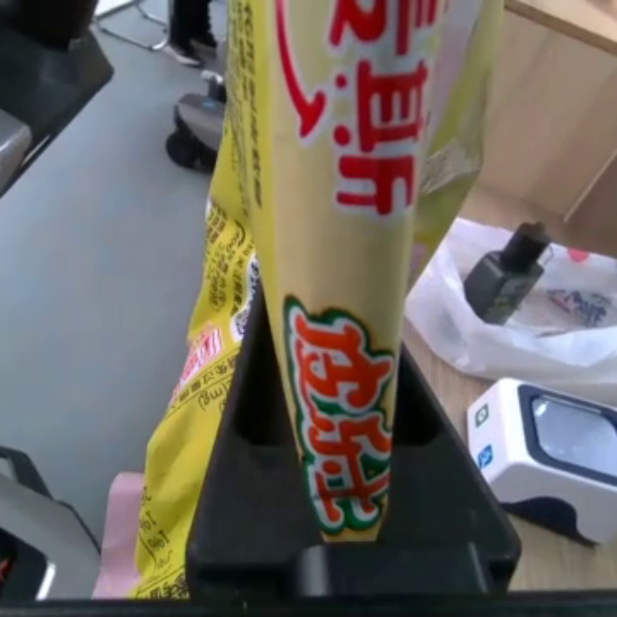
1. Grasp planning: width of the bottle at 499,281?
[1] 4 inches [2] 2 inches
[2]
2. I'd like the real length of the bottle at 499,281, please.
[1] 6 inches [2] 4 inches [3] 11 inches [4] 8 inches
[2]
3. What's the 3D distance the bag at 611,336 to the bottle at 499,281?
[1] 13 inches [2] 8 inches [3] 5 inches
[3]
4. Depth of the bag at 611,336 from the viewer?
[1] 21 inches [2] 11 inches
[1]
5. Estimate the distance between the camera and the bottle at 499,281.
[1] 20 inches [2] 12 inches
[1]
